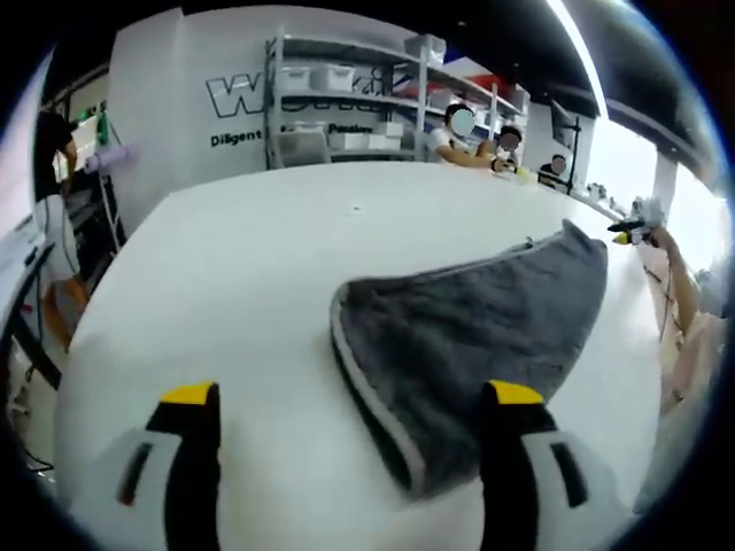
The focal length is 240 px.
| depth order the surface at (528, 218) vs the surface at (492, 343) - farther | surface at (528, 218) |
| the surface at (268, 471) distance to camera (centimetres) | 9.8 |
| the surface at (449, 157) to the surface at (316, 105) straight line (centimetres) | 170.4 |
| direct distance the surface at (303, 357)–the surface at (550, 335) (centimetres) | 22.6 |
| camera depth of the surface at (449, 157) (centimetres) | 130.7 |
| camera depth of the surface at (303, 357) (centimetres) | 17.2 |
